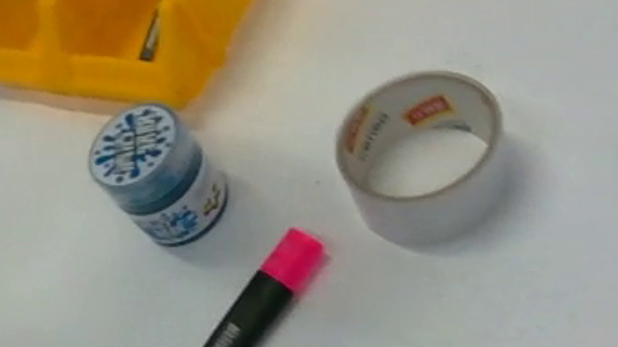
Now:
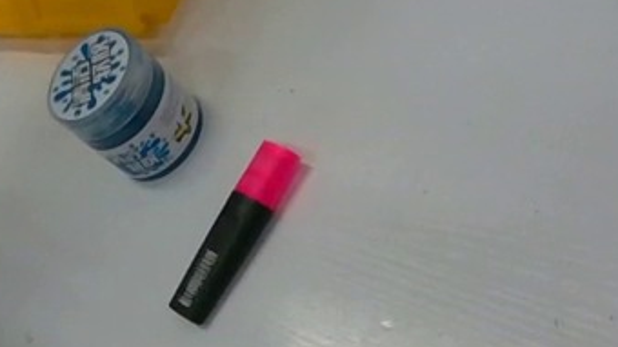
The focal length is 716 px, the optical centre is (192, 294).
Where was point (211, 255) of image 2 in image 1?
[234, 328]
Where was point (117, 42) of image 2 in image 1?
[163, 118]
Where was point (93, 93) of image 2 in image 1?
[136, 163]
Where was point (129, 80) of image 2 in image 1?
[174, 157]
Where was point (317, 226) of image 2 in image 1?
[335, 313]
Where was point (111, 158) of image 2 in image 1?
[140, 223]
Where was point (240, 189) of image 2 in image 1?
[266, 270]
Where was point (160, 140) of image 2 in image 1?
[191, 213]
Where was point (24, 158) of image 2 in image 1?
[42, 206]
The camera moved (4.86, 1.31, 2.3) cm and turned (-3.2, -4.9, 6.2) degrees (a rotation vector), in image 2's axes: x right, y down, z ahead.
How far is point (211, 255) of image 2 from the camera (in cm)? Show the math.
Match in image 1: (234, 328)
Lens distortion: small
Without the rotation = (234, 328) rotated by (3.2, 4.9, -6.2) degrees = (297, 280)
Parallax in x = 297 - 211 = 86 px
Pixels from centre = 297 - 192 = 105 px
Depth = (focal length * move right - pixels from centre * move ahead) / parallax = (716 * 4.86 - 105 * 2.3) / 86 = (3479.76 - 241.5) / 86 = 3238.26 / 86 = 37.7 cm
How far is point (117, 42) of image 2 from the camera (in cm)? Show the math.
Match in image 1: (163, 118)
Lens distortion: small
Without the rotation = (163, 118) rotated by (3.2, 4.9, -6.2) degrees = (203, 76)
Parallax in x = 203 - 117 = 86 px
Pixels from centre = 203 - 192 = 11 px
Depth = (focal length * move right - pixels from centre * move ahead) / parallax = (716 * 4.86 - 11 * 2.3) / 86 = (3479.76 - 25.3) / 86 = 3454.46 / 86 = 40.2 cm
